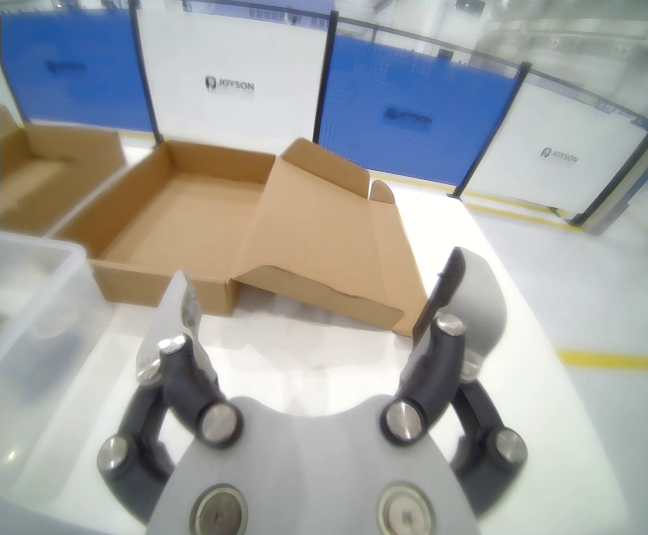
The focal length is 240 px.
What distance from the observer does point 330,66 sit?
1.805 meters

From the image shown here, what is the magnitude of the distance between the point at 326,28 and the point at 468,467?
7.639 feet

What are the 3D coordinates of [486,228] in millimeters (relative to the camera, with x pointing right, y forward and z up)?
(1587, 2210, 280)

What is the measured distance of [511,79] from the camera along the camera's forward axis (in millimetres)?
1770

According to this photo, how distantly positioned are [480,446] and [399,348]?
24.5cm

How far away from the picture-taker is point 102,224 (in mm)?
333

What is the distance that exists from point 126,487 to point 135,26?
2.763 metres

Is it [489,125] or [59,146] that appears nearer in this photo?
[59,146]

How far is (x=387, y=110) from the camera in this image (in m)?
1.991

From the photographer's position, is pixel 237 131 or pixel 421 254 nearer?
pixel 421 254

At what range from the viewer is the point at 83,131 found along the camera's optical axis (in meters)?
0.450

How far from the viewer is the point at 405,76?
1.813 metres

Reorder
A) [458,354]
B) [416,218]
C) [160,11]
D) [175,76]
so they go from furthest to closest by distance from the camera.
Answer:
1. [175,76]
2. [160,11]
3. [416,218]
4. [458,354]

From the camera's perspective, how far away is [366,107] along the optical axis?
1983mm

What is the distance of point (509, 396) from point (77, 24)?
321.5 cm

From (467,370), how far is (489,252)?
0.492m

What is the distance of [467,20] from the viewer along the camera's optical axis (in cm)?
155.1

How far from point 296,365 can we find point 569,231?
141.78 inches

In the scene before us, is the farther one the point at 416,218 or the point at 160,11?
the point at 160,11

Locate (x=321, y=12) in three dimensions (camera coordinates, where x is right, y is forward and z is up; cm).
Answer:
(3.8, 159.3, 171.6)

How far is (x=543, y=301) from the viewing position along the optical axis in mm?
1679

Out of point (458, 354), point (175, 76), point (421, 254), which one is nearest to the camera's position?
point (458, 354)

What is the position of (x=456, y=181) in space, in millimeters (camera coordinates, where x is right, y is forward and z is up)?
(1430, 2420, 791)
